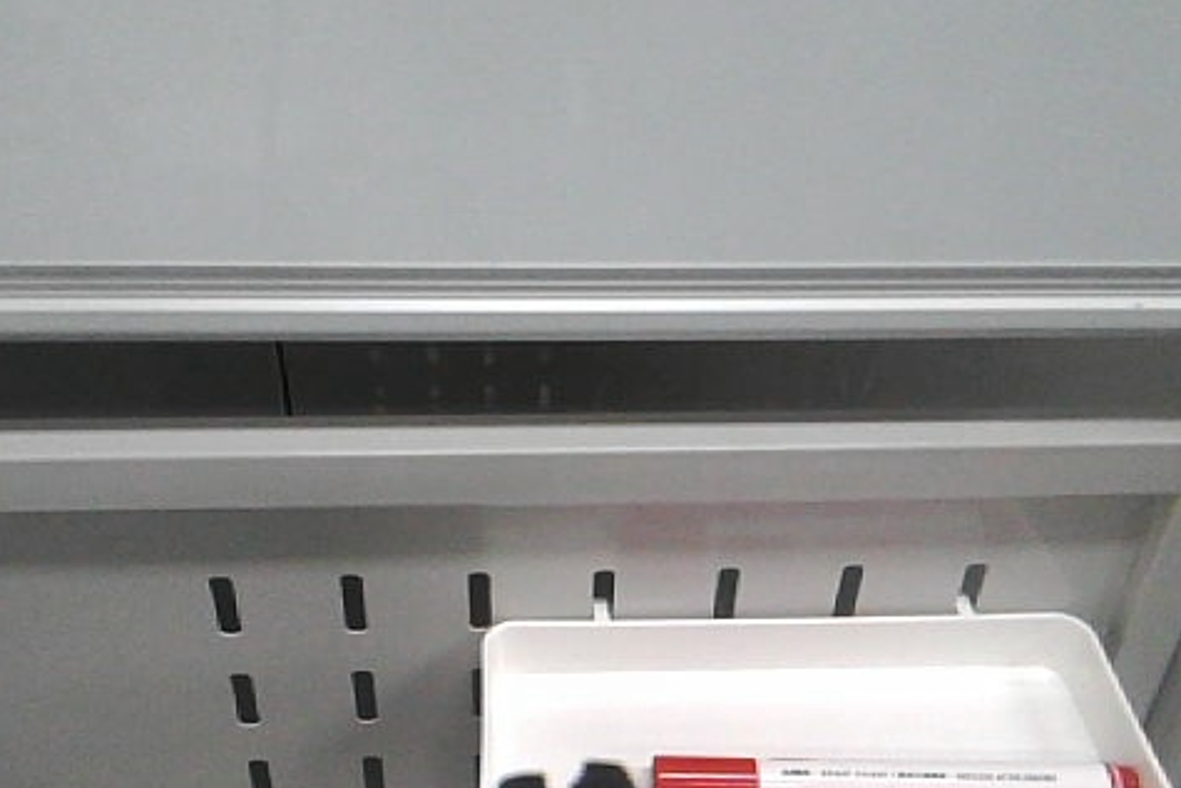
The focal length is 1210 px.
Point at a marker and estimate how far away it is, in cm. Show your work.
Position in the image: (692, 784)
Edge pixels: (654, 782), (1139, 787)
Size in pixels = sqrt((1139 - 654)^2 + (787 - 782)^2) = 485 px
Actual size: about 13.9 cm
Depth = focal length * actual size / size in pixels = 1210 * 13.9 / 485 = 34.7 cm
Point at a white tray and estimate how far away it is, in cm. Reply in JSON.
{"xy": [990, 689], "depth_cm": 38.8}
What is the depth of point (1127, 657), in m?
0.401
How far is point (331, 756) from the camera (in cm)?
42.5
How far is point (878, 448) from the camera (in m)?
0.348
